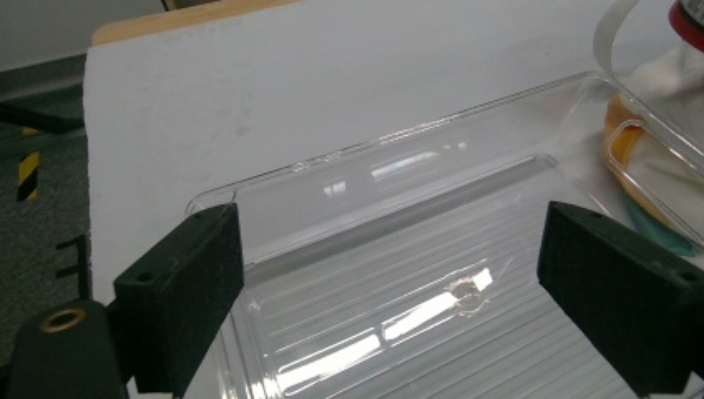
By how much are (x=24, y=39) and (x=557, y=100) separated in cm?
152.9

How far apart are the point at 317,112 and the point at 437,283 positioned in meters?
0.18

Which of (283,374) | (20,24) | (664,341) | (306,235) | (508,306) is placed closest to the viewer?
(664,341)

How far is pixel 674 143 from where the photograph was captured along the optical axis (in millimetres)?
230

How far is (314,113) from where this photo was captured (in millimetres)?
313

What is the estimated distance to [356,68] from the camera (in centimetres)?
34.9

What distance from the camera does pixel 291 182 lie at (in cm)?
27.1

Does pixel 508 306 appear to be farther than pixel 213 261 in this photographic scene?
Yes

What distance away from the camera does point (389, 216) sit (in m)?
0.25

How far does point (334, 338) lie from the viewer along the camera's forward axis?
8.15 inches

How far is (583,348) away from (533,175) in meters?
0.12

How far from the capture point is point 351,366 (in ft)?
0.65

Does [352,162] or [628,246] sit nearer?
[628,246]

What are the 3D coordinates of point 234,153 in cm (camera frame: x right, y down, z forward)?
(-9.4, -3.7, 28.7)

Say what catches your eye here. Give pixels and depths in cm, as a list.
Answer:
- ribbed tray (349, 163): 28.1 cm

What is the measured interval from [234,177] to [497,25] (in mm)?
325

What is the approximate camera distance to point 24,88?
1181 millimetres

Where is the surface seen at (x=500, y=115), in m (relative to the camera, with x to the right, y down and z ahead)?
(0.128, -0.073, 0.312)
